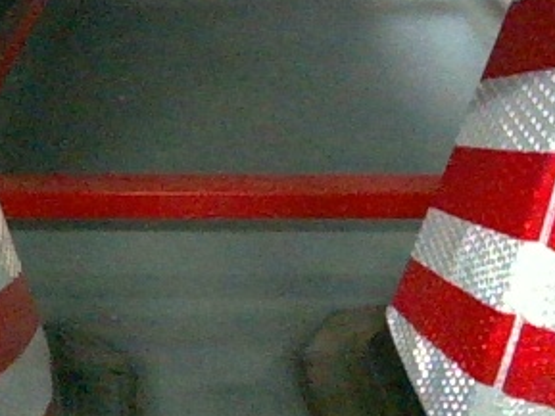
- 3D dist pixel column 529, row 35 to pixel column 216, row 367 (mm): 473
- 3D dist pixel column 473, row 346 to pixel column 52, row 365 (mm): 392
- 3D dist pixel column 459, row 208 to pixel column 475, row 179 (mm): 32
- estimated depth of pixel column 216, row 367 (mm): 835
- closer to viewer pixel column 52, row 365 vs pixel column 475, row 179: pixel column 475, row 179
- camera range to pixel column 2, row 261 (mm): 567
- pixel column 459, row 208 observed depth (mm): 632
